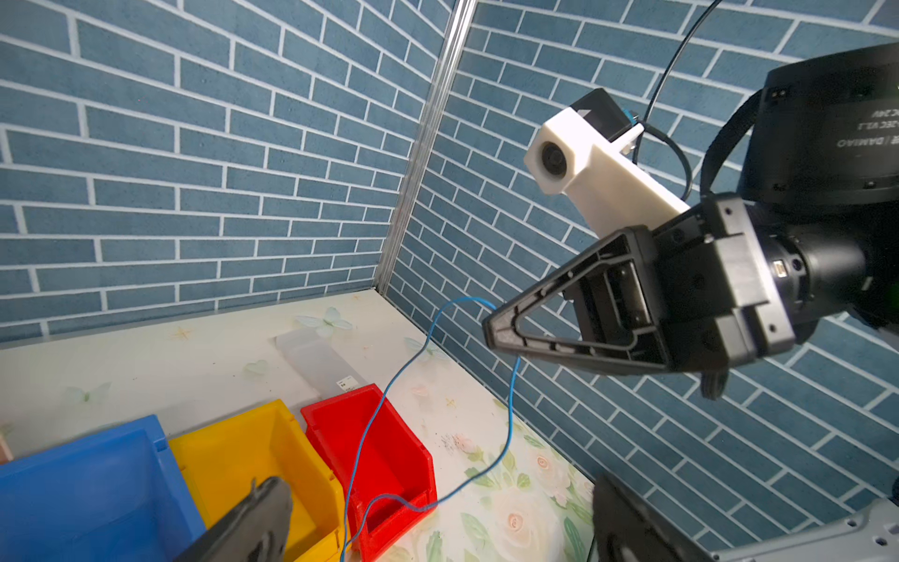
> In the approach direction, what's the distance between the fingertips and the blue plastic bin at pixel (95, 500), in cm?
That'd be 11.5 cm.
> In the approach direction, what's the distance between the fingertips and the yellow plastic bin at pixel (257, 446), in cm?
That'd be 21.7 cm.
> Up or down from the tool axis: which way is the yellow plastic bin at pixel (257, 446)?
You'd move down.
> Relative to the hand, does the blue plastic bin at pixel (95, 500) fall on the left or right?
Hmm, left.
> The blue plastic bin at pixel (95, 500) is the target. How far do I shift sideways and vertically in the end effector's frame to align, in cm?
Shift 31.1 cm left and 19.0 cm down.
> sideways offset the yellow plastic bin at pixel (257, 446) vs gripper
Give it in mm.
It's 229 mm left.
